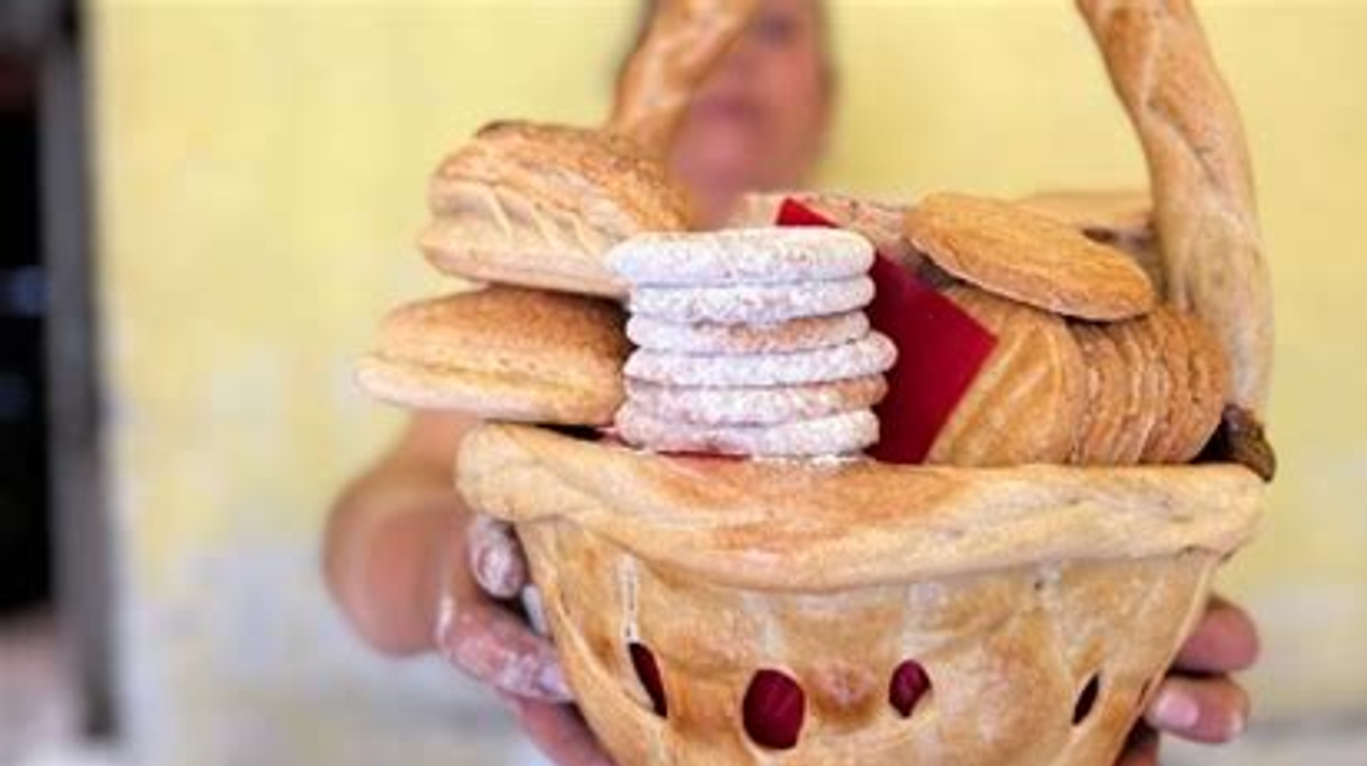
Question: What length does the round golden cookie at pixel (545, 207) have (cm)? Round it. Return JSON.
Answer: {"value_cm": 8}

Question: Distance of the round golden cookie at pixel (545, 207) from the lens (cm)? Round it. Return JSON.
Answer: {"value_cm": 85}

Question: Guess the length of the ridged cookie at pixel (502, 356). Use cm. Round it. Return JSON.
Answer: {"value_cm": 7}

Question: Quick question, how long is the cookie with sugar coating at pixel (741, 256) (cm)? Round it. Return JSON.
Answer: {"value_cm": 7}

